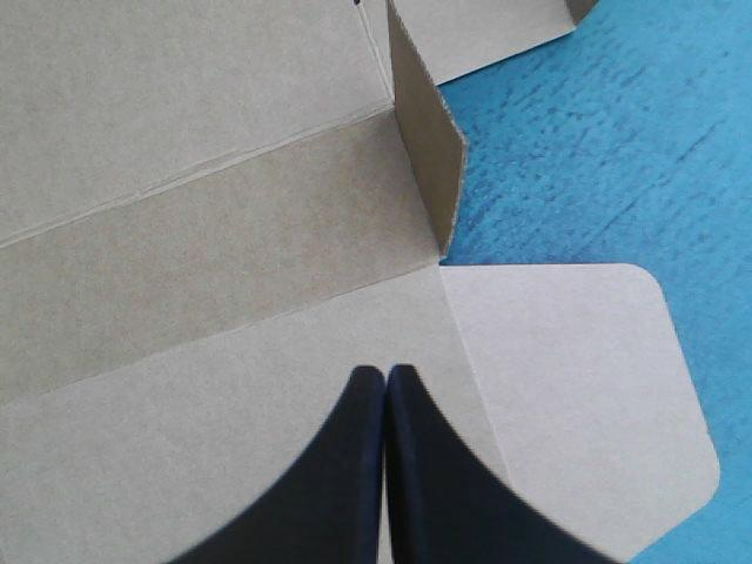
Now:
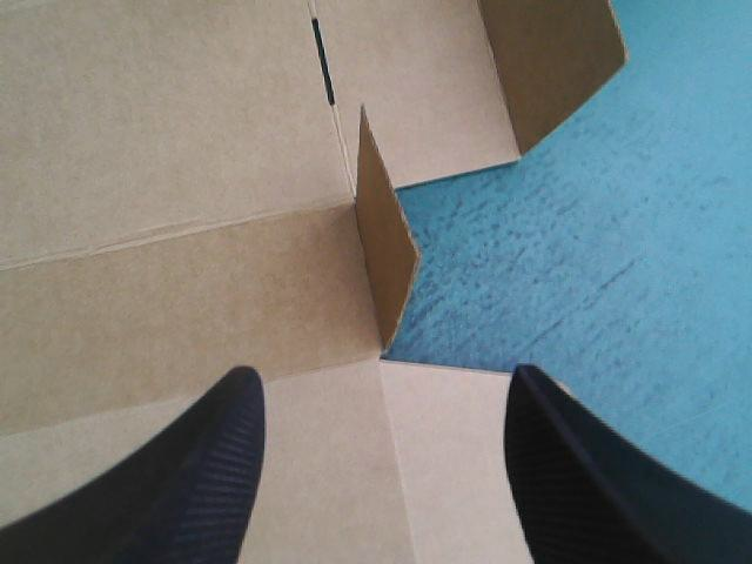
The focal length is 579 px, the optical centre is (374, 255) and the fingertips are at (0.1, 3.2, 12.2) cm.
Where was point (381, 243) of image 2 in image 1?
[426, 141]
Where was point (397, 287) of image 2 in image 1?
[448, 186]
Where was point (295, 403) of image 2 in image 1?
[358, 317]
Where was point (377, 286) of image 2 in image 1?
[427, 191]
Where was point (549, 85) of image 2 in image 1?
out of view
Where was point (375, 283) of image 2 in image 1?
[425, 189]
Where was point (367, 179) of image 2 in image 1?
[403, 74]
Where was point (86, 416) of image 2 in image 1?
[160, 352]
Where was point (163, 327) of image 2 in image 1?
[219, 260]
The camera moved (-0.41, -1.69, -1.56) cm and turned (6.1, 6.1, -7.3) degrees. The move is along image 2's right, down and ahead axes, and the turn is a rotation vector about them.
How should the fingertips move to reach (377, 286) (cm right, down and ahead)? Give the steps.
In image 1: (427, 191)
Lens distortion: small
With the camera's turn undone = (427, 191) rotated by (-6.1, -6.1, 7.3) degrees = (369, 256)
Disparity in y = 256 − 286 = -30 px
Pixels from centre = 256 − 255 = 1 px
Depth = (focal length × move down − pixels from centre × move ahead) / disparity = (579 × (-1.69) − 1 × (-1.56)) / (-30) = (-978.51 − (-1.56)) / (-30) = -976.95 / (-30) = 32.6 cm
Right of the camera = (x − centre x) × depth / focal length = (377 − 374) × 32.6 / 579 = 0.2 cm
Down from the camera = (y − centre y) × depth / focal length = (286 − 255) × 32.6 / 579 = 1.7 cm
From the fingertips = (right, down, depth) − fingertips = (0.2, 1.7, 32.6) − (0.1, 3.2, 12.2) = (0.1, -1.5, 20.4) cm
Is that point where the fingertips would close? no
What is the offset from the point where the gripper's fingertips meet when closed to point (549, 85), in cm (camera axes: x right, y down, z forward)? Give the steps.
In image 1: out of view, so can't triangulate
Estimated depth ≈ 30.7 cm
Right of the camera = (x − centre x) × depth / focal length = (549 − 374) × 30.7 / 579 = 9.3 cm
Down from the camera = (y − centre y) × depth / focal length = (85 − 255) × 30.7 / 579 = -9.0 cm
From the fingertips = (right, down, depth) − fingertips = (9.3, -9.0, 30.7) − (0.1, 3.2, 12.2) = (9.2, -12.2, 18.5) cm
Is that point where the fingertips would close? no
